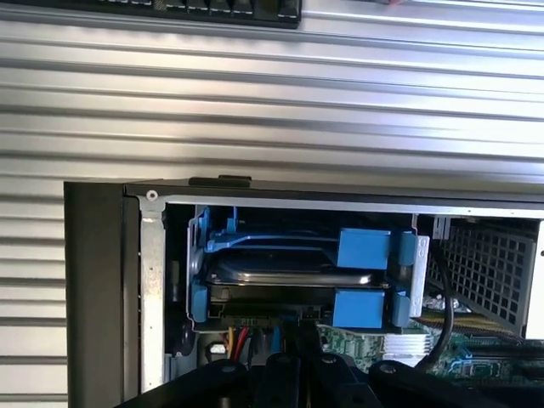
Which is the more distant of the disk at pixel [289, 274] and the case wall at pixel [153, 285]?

The disk.

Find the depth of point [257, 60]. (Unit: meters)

Around 0.313 meters.

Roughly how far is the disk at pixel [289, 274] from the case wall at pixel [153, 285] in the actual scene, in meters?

Around 0.069 meters.

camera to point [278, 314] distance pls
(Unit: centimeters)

Around 17.2 centimeters.

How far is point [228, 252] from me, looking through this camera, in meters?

Around 0.201 meters.

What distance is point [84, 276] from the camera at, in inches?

Around 6.0 inches.

